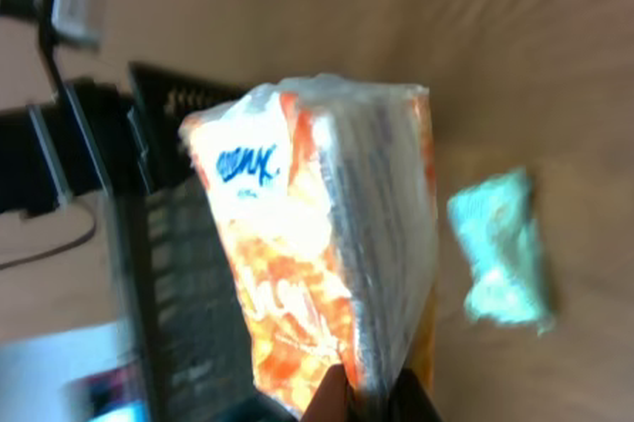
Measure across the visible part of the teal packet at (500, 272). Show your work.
Real size ~ 11.3 cm
Opposite edges: (486, 181), (509, 324)
Apparent size = sqrt((509 - 486)**2 + (324 - 181)**2) = 145 px
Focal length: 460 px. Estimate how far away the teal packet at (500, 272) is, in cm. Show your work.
Depth = focal length * real size / apparent size = 460 * 11.3 / 145 = 35.8 cm
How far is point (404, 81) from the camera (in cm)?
47.5
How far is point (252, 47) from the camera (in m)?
0.849
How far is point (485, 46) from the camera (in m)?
0.377
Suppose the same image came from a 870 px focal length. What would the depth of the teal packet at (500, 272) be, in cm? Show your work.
Depth = focal length * real size / apparent size = 870 * 11.3 / 145 = 67.8 cm
